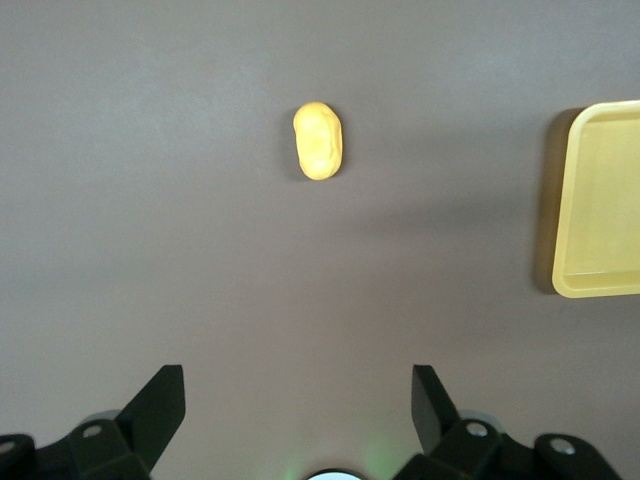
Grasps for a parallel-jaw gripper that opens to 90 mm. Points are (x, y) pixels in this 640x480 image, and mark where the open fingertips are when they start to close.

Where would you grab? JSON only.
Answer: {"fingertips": [[289, 142], [349, 141]]}

